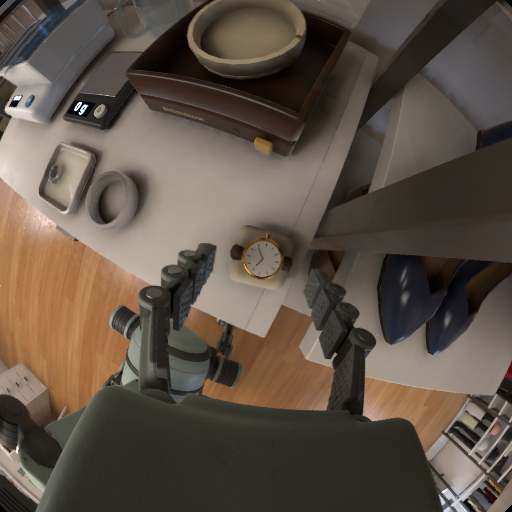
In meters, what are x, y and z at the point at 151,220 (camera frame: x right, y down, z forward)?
(-0.105, -0.036, 0.197)

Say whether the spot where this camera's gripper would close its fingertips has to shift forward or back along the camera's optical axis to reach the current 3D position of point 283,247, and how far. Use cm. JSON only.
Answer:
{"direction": "forward", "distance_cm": 2.7}

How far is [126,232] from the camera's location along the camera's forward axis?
0.196 m

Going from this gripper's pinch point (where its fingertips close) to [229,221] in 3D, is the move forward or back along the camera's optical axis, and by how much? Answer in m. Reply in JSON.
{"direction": "forward", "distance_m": 0.052}

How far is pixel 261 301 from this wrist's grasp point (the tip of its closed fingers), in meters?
0.063

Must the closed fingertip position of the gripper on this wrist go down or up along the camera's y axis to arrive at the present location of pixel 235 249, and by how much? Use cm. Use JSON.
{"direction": "up", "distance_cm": 2.1}

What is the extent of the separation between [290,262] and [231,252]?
0.162 feet

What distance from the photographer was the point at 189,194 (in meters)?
0.198

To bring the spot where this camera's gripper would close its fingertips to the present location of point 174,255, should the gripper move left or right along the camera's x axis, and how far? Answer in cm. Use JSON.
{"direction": "left", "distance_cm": 8.3}

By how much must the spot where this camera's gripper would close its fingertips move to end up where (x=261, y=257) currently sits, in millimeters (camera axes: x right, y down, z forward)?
(0, -15, 18)

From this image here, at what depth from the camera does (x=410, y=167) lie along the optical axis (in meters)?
0.177

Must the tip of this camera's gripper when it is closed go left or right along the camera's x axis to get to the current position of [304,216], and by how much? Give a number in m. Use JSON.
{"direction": "right", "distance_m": 0.043}

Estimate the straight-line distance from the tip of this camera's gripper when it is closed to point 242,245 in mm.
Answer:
39

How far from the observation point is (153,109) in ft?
0.587

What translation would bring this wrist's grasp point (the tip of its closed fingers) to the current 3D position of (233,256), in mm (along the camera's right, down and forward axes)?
(-22, -16, 26)

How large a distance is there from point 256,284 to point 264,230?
0.150 ft

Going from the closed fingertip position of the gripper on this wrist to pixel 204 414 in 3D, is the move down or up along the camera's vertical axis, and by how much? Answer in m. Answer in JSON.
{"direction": "down", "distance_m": 0.017}

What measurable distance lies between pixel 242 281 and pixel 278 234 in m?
0.050

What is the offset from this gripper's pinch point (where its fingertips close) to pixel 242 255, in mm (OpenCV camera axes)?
(-14, -17, 18)

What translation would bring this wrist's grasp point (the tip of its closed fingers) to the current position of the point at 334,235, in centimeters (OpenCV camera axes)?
(5.9, -3.3, 1.5)
